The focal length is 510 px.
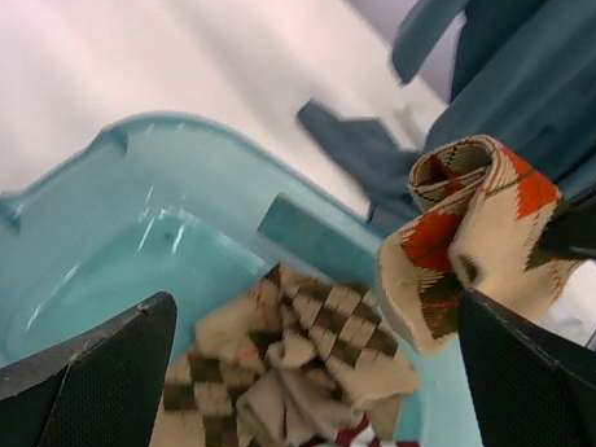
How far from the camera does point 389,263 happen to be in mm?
225

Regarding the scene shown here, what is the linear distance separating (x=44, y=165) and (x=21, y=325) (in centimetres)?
15.0

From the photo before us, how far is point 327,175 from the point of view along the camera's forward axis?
0.571 meters

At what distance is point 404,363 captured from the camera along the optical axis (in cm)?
37.5

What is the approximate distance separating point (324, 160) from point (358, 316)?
248 millimetres

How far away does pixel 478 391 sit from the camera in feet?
0.415

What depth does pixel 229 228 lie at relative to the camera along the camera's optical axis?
447 mm

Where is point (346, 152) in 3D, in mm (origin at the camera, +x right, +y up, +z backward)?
(57, 83, -596)

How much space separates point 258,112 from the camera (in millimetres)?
588

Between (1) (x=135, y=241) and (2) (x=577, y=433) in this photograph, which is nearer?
(2) (x=577, y=433)

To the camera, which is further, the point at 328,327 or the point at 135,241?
the point at 135,241

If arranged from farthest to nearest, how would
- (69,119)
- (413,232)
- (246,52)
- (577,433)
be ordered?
1. (246,52)
2. (69,119)
3. (413,232)
4. (577,433)

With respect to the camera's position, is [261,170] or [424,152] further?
[424,152]

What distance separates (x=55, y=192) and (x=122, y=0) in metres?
0.379

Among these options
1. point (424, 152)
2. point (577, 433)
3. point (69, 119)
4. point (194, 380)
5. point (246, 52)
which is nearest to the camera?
point (577, 433)

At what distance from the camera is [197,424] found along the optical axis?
32.9cm

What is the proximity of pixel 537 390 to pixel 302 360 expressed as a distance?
0.266 m

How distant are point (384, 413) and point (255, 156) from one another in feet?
0.754

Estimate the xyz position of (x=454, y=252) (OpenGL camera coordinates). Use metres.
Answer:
(0.060, -0.011, -0.193)

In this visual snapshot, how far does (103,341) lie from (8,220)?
0.223 m

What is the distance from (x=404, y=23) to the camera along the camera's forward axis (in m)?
0.471

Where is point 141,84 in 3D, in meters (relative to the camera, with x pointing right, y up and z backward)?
(-0.160, 0.143, -0.531)

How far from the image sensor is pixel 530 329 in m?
0.109
